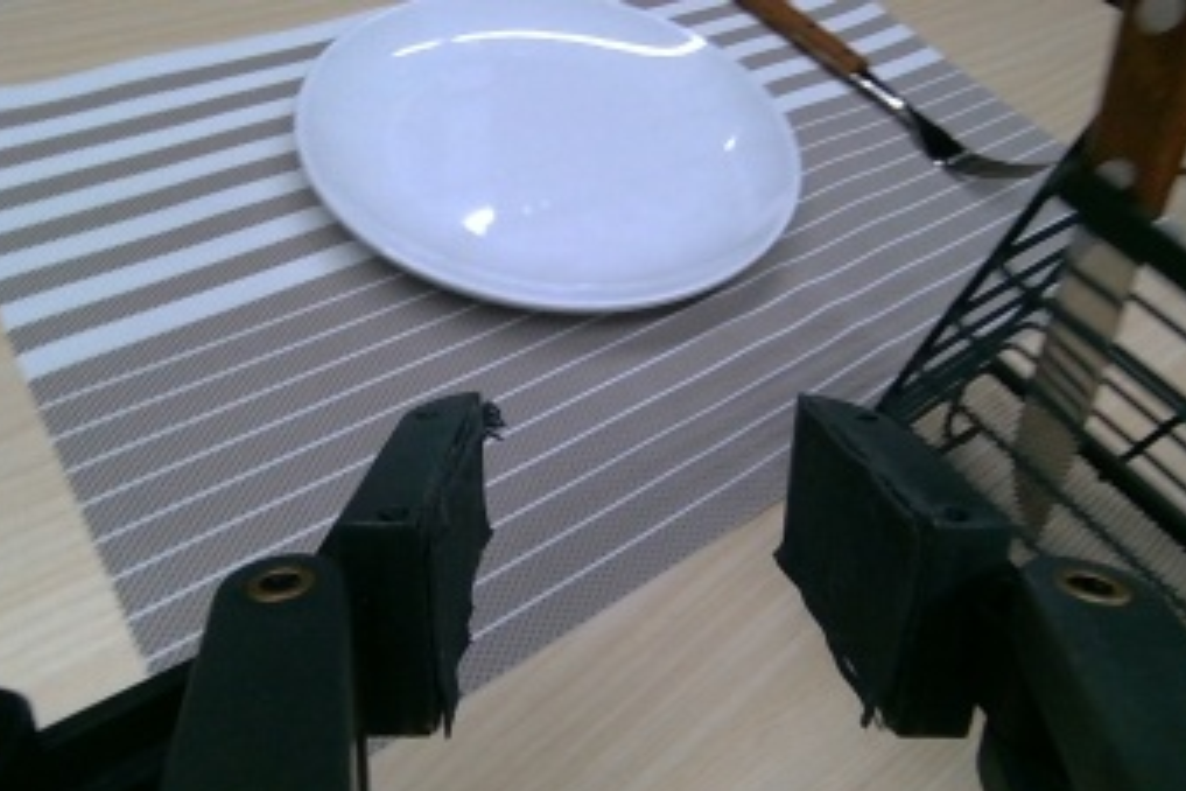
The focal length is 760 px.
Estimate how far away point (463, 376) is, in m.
0.252
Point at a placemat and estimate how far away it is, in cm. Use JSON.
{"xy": [187, 334], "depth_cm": 24.6}
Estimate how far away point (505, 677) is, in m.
0.201
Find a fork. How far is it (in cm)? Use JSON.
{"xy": [834, 50], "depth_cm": 38.1}
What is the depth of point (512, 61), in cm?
34.5
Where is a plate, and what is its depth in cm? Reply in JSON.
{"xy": [544, 148], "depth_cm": 31.6}
